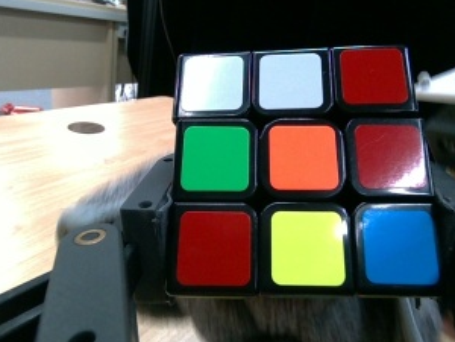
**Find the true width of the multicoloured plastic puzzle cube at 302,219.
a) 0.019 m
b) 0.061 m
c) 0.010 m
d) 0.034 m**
b

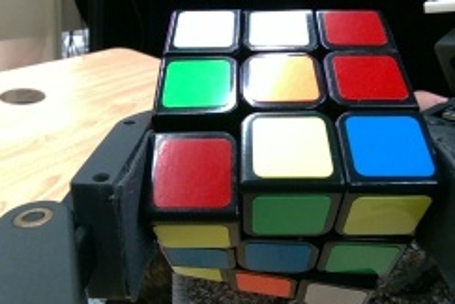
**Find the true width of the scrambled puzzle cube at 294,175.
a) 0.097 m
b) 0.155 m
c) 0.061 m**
c

